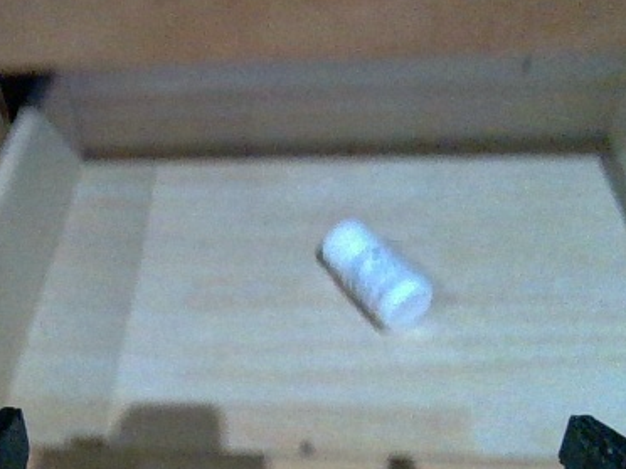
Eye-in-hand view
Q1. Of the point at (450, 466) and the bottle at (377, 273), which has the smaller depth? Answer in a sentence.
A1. Depth-wise, of the point at (450, 466) and the bottle at (377, 273), the nearer is the point at (450, 466).

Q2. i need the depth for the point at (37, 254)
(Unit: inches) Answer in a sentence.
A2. The point at (37, 254) appears at a camera distance of 13.7 in.

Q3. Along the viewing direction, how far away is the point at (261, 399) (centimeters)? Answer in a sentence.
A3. The distance from the camera to the point at (261, 399) is 31.6 cm.

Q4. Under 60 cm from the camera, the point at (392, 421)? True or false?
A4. True

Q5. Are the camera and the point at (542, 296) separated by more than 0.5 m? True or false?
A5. False

